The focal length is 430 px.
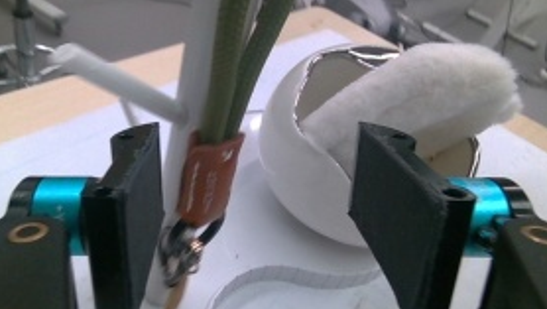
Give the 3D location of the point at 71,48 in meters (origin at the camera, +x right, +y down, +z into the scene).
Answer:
(-0.051, -0.027, 0.101)

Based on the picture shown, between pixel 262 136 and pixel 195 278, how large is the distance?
9.5 centimetres

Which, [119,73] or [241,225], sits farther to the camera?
[241,225]

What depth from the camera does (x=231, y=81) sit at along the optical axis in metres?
0.131

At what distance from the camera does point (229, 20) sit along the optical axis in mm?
119

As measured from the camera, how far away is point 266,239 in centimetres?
27.5

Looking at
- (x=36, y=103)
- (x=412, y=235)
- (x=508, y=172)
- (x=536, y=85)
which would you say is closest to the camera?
(x=412, y=235)

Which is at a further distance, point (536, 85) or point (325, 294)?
point (536, 85)

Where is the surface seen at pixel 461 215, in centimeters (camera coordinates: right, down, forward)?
(3.2, 1.0, 7.7)

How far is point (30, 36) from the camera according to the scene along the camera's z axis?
1029mm

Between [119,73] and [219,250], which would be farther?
[219,250]

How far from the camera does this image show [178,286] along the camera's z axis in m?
0.182

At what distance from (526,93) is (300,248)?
2586mm

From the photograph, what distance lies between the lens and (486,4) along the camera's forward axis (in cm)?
338.2

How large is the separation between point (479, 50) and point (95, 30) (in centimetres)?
171.2

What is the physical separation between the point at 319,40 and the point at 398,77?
0.381m

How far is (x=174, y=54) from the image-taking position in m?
0.469

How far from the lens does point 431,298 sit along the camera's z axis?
83mm

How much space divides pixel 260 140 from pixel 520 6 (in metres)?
2.695

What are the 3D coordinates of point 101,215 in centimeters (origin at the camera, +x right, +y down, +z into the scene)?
(-3.2, 1.1, 7.5)

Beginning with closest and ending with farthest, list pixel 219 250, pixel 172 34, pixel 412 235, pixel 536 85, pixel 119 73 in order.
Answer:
pixel 412 235 < pixel 119 73 < pixel 219 250 < pixel 172 34 < pixel 536 85

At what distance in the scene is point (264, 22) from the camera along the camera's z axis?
12.7cm

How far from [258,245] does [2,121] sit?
218 millimetres
